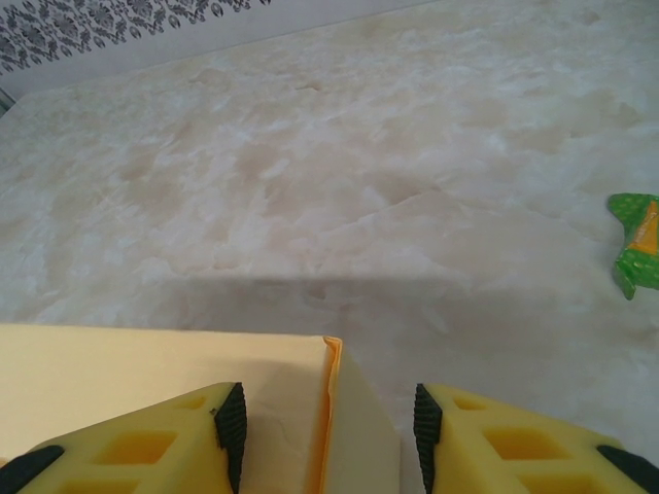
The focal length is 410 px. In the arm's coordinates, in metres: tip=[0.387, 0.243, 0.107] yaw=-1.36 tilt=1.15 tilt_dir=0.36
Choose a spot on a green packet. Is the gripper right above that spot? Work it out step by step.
Green packet: at (638, 242)
Going straight down, the gripper lands at: (342, 413)
Offset right in the image ≈ 0.113 m
Offset up in the image ≈ 0.079 m
Image right, in the arm's axes = (cos(yaw), sin(yaw)) = (cos(-1.36), sin(-1.36)) = (0.209, -0.978)
Image up, in the arm's axes = (-sin(yaw), cos(yaw)) = (0.978, 0.209)
Move = offset right × image right + offset up × image up = 0.113 × (0.209, -0.978) + 0.079 × (0.978, 0.209) = (0.101, -0.094) m
Target = tip + move = (0.387, 0.243) + (0.101, -0.094) = (0.488, 0.149) m
Distance to move = √(0.101² + (-0.094)²) = 0.138 m
Lined up (within 0.02 m)? 0.138 ≥ 0.02, so no
